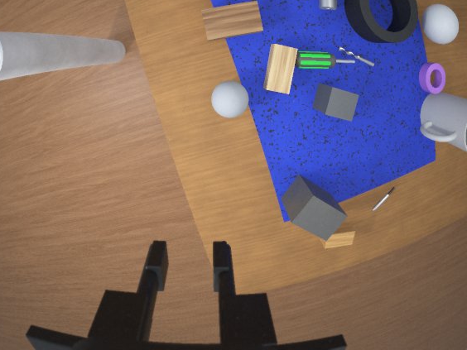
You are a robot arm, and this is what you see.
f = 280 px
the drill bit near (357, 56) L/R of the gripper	Right
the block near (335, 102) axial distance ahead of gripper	23 cm
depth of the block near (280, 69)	35 cm
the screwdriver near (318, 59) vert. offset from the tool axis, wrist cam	10 cm up
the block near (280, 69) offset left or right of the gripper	10 cm right
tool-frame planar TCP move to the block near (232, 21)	4 cm right and 15 cm up
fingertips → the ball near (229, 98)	24 cm
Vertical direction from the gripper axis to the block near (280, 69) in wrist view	Up
